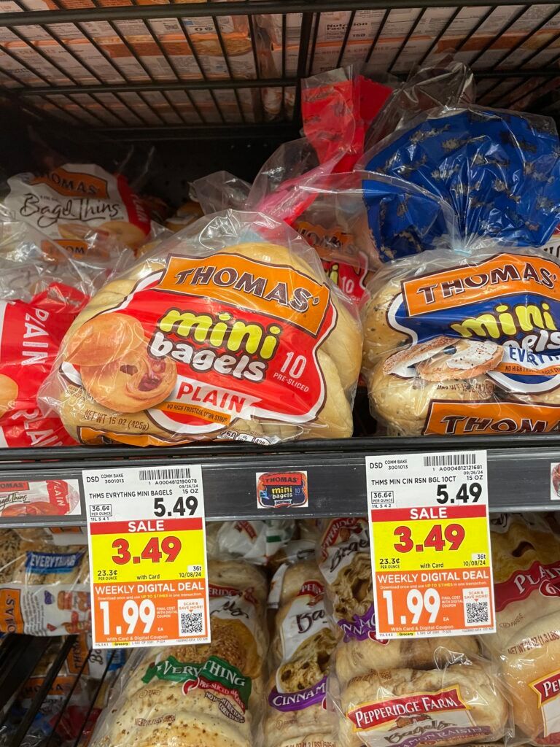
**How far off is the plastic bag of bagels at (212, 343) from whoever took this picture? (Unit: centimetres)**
44.0 cm

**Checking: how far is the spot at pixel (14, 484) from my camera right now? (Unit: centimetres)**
44.0 cm

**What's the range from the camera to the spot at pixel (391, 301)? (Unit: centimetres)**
48.3 cm

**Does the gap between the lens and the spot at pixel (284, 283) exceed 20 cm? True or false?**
true

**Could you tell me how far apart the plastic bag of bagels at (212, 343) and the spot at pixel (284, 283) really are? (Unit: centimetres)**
6.3 cm

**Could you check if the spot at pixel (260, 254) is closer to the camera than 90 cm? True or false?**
true

